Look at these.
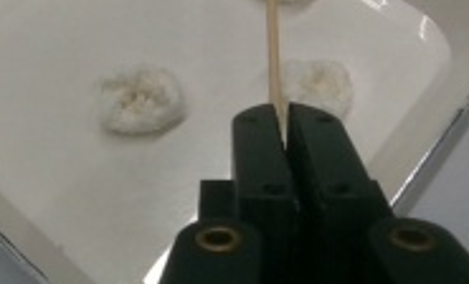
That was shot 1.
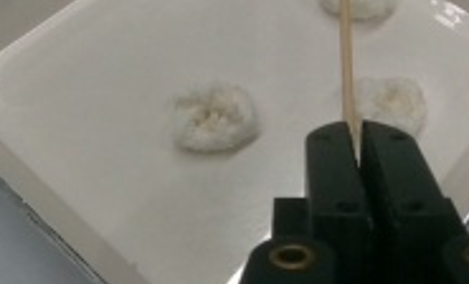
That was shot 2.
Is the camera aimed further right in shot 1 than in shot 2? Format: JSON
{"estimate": "yes"}

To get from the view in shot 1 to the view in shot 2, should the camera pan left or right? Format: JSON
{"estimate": "left"}

